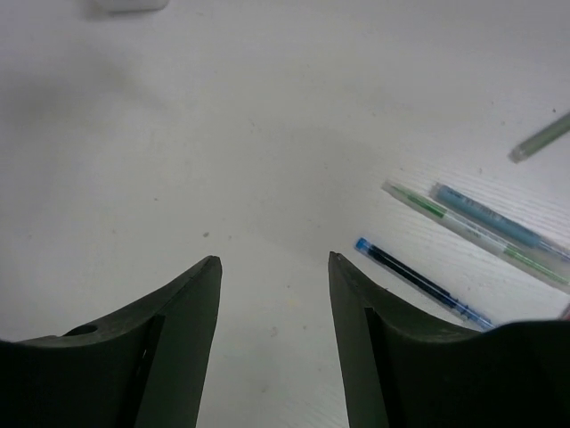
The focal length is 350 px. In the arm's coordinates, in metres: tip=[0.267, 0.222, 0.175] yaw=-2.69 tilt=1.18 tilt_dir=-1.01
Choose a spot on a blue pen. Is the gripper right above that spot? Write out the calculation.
Blue pen: at (362, 245)
Where the gripper would land: (330, 290)
Offset right in the picture ≈ 0.028 m
Offset up in the picture ≈ 0.033 m
Picture right, in the arm's axes = (cos(yaw), sin(yaw)) = (cos(-2.69), sin(-2.69)) = (-0.900, -0.436)
Picture up, in the arm's axes = (-sin(yaw), cos(yaw)) = (0.436, -0.900)
Move = offset right * picture right + offset up * picture up = 0.028 * (-0.900, -0.436) + 0.033 * (0.436, -0.900) = (-0.011, -0.042) m
Goal = tip + move = (0.267, 0.222) + (-0.011, -0.042) = (0.256, 0.180) m
Length of the move = sqrt((-0.011)^2 + (-0.042)^2) = 0.043 m
Lined up (within 0.02 m)? 0.043 >= 0.02, so no
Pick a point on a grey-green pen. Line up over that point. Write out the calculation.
Grey-green pen: at (537, 143)
Where the gripper would land: (330, 290)
Offset right in the picture ≈ 0.164 m
Offset up in the picture ≈ 0.100 m
Picture right, in the arm's axes = (cos(yaw), sin(yaw)) = (cos(-2.69), sin(-2.69)) = (-0.900, -0.436)
Picture up, in the arm's axes = (-sin(yaw), cos(yaw)) = (0.436, -0.900)
Move = offset right * picture right + offset up * picture up = 0.164 * (-0.900, -0.436) + 0.100 * (0.436, -0.900) = (-0.104, -0.162) m
Goal = tip + move = (0.267, 0.222) + (-0.104, -0.162) = (0.163, 0.060) m
Length of the move = sqrt((-0.104)^2 + (-0.162)^2) = 0.193 m
Lined up before moving (within 0.02 m)? 0.193 >= 0.02, so no
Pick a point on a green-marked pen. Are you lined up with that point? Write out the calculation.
Green-marked pen: at (492, 242)
Where the gripper would land: (330, 290)
Offset right in the picture ≈ 0.122 m
Offset up in the picture ≈ 0.027 m
Picture right, in the arm's axes = (cos(yaw), sin(yaw)) = (cos(-2.69), sin(-2.69)) = (-0.900, -0.436)
Picture up, in the arm's axes = (-sin(yaw), cos(yaw)) = (0.436, -0.900)
Move = offset right * picture right + offset up * picture up = 0.122 * (-0.900, -0.436) + 0.027 * (0.436, -0.900) = (-0.098, -0.077) m
Goal = tip + move = (0.267, 0.222) + (-0.098, -0.077) = (0.169, 0.145) m
Length of the move = sqrt((-0.098)^2 + (-0.077)^2) = 0.125 m
Lined up (within 0.02 m)? 0.125 >= 0.02, so no
